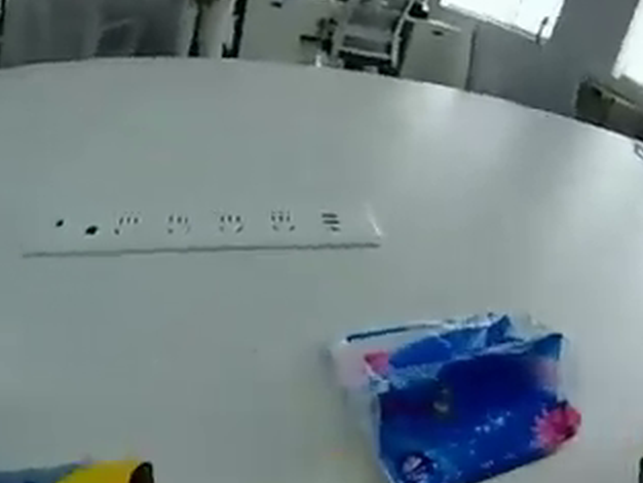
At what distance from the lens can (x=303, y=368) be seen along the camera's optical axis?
0.237m

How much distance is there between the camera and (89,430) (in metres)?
0.181

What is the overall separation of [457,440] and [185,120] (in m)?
0.459

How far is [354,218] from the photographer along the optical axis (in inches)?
14.77

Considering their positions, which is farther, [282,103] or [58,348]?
[282,103]

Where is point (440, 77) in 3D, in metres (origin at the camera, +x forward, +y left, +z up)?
(3.130, -0.883, 1.297)

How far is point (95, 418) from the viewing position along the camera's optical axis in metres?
0.188

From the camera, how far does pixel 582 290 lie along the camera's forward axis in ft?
1.129

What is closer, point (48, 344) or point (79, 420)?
point (79, 420)

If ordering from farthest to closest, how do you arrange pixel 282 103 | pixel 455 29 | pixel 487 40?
pixel 455 29 > pixel 487 40 > pixel 282 103

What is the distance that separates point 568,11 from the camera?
2335mm

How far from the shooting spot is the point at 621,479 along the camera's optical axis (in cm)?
18.5

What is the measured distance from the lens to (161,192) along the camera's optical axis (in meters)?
0.363

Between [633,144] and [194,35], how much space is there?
7.727 ft

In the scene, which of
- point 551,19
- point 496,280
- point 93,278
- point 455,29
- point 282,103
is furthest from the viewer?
point 455,29

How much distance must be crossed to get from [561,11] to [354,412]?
3190mm

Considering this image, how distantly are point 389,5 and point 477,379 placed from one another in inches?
124.96

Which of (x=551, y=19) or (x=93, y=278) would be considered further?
(x=551, y=19)

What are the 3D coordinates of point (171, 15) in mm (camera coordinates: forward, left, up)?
(813, 342, 486)

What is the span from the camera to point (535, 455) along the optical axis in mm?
197

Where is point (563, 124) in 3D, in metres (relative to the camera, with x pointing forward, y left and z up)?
(0.937, -0.591, 0.307)

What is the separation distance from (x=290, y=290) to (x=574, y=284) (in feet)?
0.853

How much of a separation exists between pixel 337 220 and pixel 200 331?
6.46 inches
